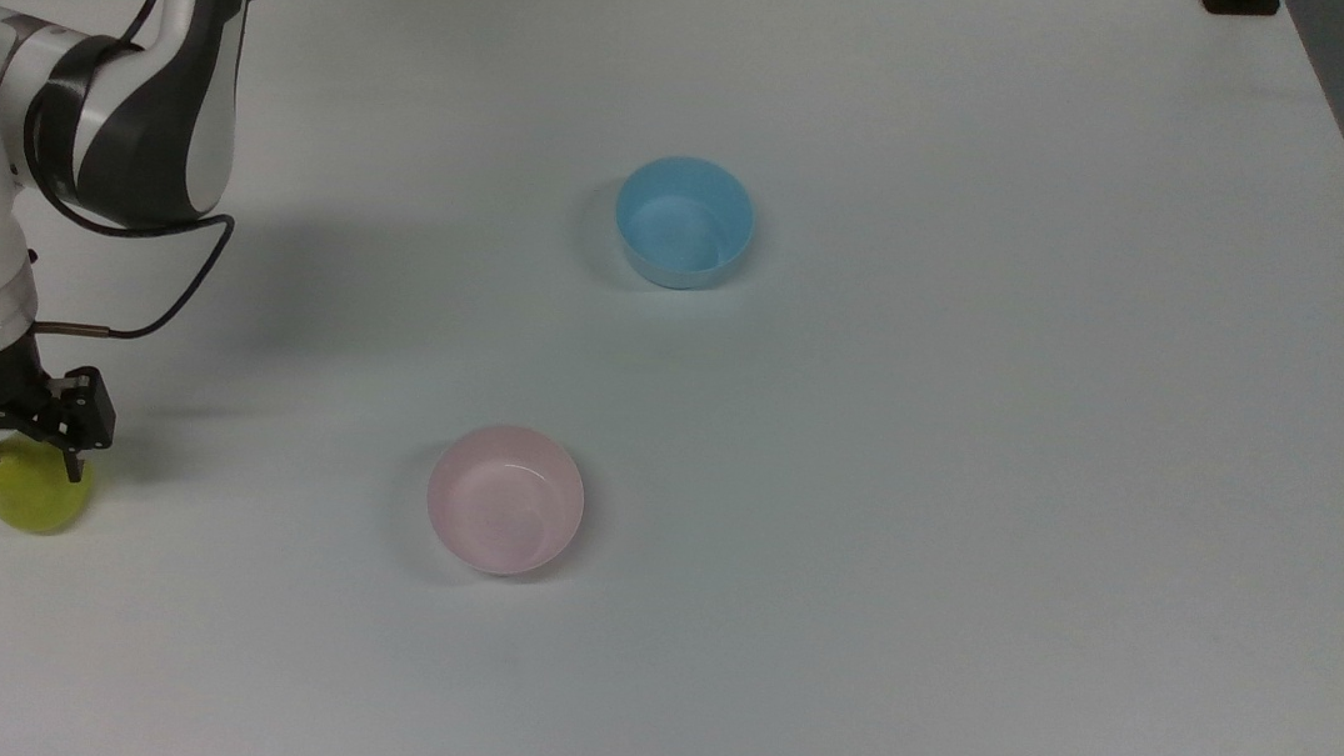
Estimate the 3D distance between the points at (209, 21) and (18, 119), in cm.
11.6
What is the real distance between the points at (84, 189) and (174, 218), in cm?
5.0
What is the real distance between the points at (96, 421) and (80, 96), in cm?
23.8
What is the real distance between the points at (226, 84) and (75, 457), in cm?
30.3
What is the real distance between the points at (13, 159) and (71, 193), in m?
0.034
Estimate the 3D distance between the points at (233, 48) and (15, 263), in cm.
17.5
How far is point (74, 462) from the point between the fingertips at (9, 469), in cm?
5.5
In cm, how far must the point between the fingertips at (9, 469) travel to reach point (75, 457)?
5.9
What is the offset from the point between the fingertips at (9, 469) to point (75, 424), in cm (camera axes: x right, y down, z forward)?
5.7, -3.3, -2.2
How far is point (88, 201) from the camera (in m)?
0.635
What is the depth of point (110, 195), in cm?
62.2
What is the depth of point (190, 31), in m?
0.622
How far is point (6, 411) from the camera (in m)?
0.726
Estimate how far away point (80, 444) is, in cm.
77.3
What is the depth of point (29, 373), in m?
0.703
